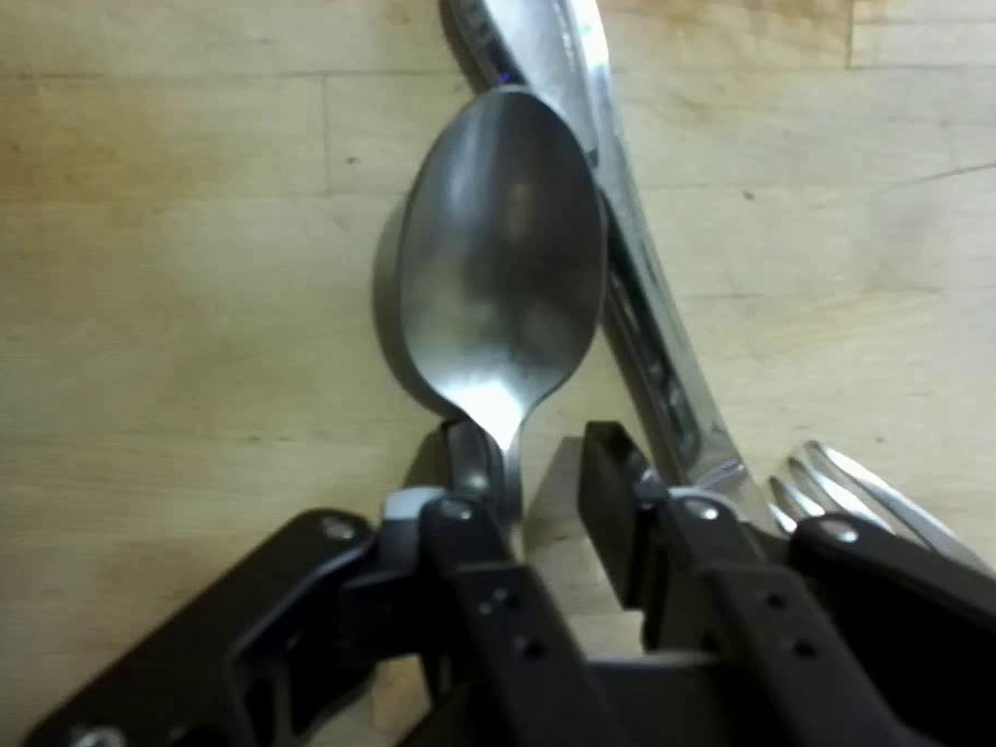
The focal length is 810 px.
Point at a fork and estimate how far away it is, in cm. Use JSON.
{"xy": [873, 493], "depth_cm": 18.5}
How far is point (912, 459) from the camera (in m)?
0.185
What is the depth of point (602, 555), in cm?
16.3
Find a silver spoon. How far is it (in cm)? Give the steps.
Position in the image: (504, 242)
Endpoints: (397, 285), (596, 323)
Apparent size = sqrt((596 - 397)^2 + (323 - 285)^2) = 203 px
Physical size: about 3.9 cm
Depth = focal length * physical size / apparent size = 810 * 3.9 / 203 = 15.6 cm
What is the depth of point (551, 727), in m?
0.074
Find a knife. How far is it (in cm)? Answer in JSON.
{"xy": [663, 376], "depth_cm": 17.4}
